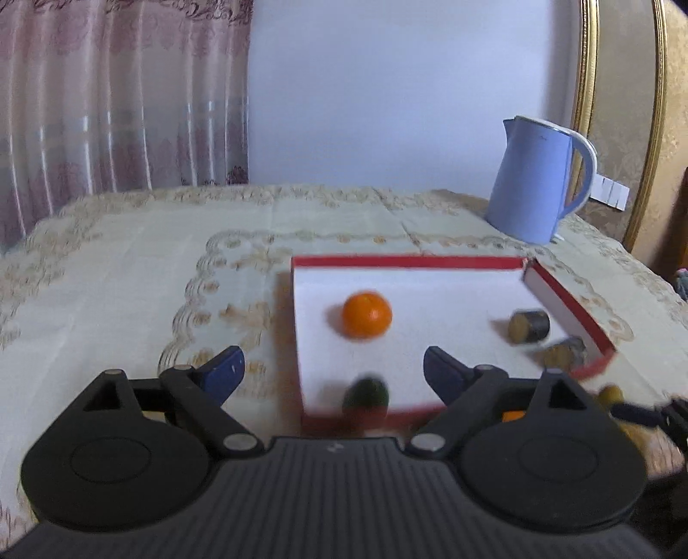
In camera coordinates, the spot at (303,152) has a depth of 120.3 cm.
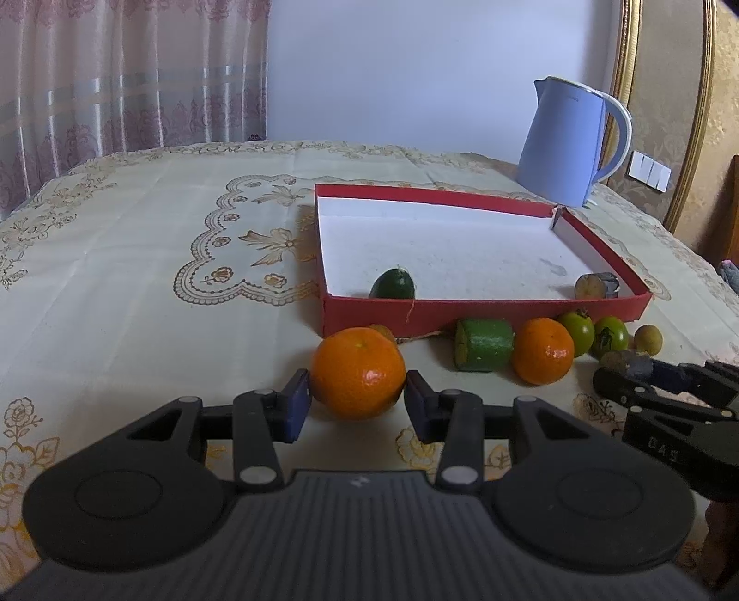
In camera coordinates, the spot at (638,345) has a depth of 22.6 cm.
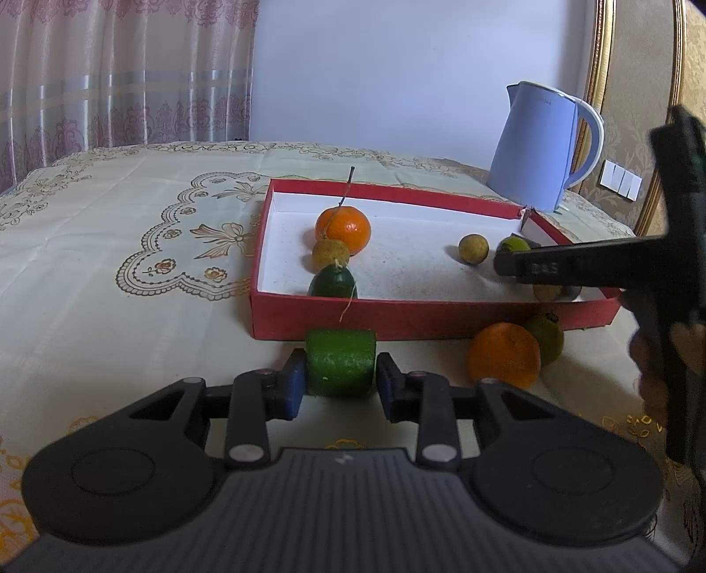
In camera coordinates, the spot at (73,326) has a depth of 15.4 cm.
